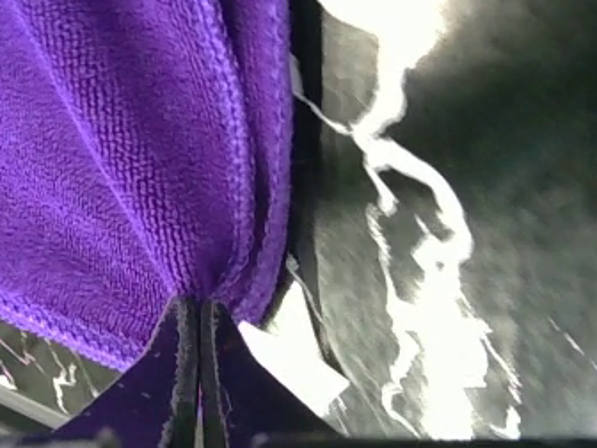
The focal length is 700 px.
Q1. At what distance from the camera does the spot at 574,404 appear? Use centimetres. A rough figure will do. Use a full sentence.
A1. The distance between the lens and the spot at 574,404 is 14 cm.

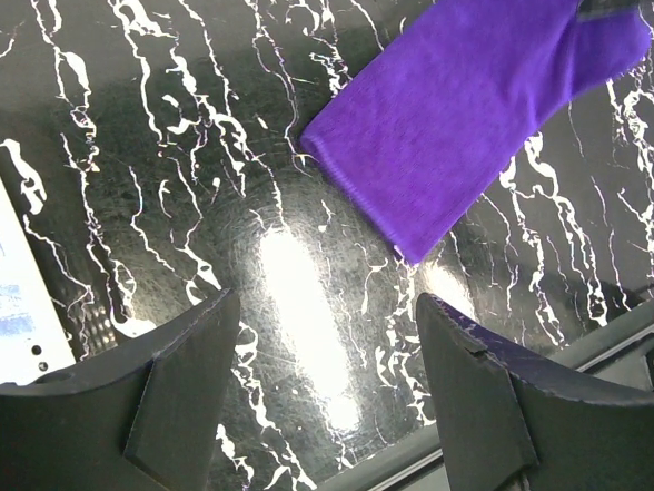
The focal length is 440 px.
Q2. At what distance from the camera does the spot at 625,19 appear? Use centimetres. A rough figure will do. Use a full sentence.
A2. The distance between the lens and the spot at 625,19 is 34 cm.

